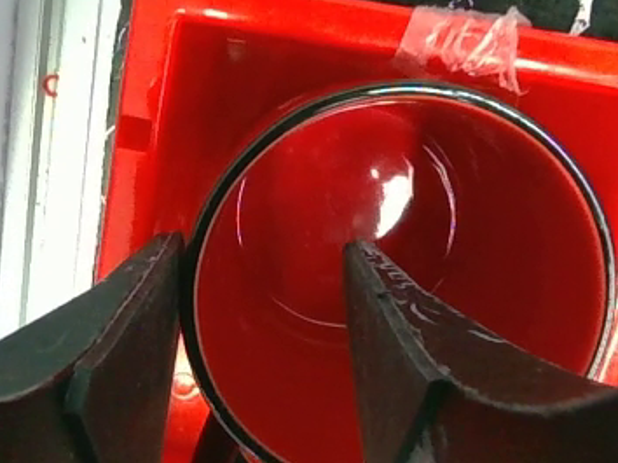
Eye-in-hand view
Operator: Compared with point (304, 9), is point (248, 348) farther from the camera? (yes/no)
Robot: Yes
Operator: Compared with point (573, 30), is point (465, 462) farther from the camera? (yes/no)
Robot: No
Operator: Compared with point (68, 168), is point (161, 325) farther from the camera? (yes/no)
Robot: No
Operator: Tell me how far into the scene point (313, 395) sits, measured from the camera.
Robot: Approx. 177 mm
